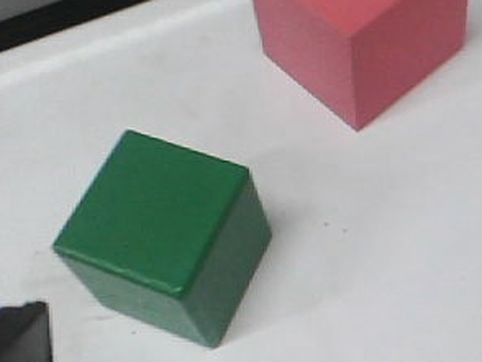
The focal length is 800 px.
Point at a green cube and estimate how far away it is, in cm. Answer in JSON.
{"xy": [166, 236], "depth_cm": 25.2}
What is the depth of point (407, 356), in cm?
27.2
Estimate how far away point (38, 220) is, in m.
0.322
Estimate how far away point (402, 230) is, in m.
0.297
